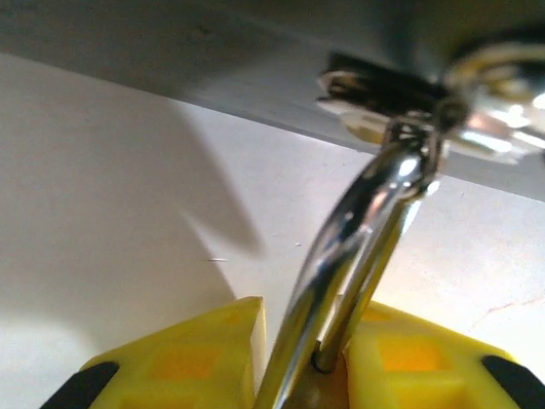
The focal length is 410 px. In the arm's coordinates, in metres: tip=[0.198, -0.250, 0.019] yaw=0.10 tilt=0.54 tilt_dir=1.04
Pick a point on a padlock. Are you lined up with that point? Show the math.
Padlock: pixel (323, 385)
Where the gripper would land: (298, 317)
Gap right in the image ≈ -0.002 m
Gap up in the image ≈ -0.006 m
Image right, in the arm's axes = (cos(yaw), sin(yaw)) = (cos(0.10), sin(0.10)) = (0.995, 0.100)
Image up, in the arm's axes = (-sin(yaw), cos(yaw)) = (-0.100, 0.995)
Move = gap right · image right + gap up · image up = -0.002 · (0.995, 0.100) + (-0.006) · (-0.100, 0.995) = (-0.001, -0.006) m
New position = tip + move = (0.198, -0.250) + (-0.001, -0.006) = (0.197, -0.256) m
Length of the move = √((-0.001)² + (-0.006)²) = 0.006 m
Lined up (within 0.02 m)? 0.006 < 0.02, so yes
